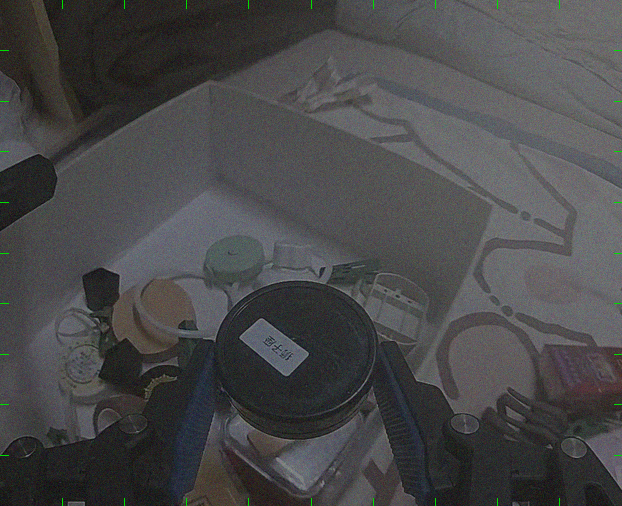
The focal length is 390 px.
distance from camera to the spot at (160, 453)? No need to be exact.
7 cm
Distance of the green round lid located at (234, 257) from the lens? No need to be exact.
31 cm
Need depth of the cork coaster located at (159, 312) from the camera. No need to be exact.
27 cm
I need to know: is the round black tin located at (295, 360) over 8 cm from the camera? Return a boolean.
True
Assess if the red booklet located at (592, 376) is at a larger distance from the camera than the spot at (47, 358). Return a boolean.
False
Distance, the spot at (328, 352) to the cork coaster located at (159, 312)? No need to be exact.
20 cm
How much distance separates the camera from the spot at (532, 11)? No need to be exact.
53 cm
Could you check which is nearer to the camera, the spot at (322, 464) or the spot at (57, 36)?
The spot at (322, 464)
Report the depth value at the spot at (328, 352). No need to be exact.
11 cm
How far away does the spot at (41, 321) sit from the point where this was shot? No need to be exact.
27 cm
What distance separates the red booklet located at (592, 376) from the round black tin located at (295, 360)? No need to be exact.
24 cm
